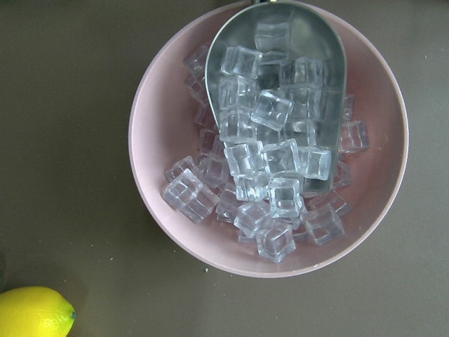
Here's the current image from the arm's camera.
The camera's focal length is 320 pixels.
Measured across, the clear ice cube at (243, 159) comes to 2.5 cm.
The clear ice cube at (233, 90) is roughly 2.1 cm across.
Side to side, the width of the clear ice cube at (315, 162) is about 2.3 cm.
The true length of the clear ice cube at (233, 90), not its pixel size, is 3.0 cm.
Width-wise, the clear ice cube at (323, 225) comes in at 2.7 cm.
